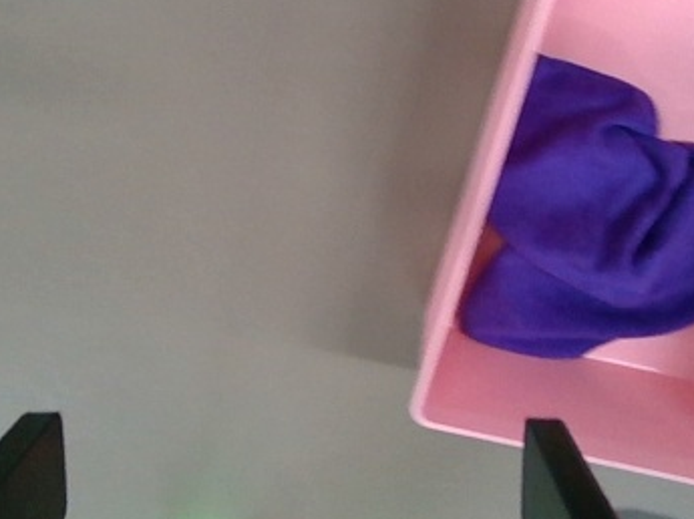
Would the gripper still be short of the cloth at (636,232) after advancing 24 inches in the direction it points? no
What lateral offset separates the cloth from the gripper's fingertips? Tell me briefly. Best guess: 7.7 inches to the right.
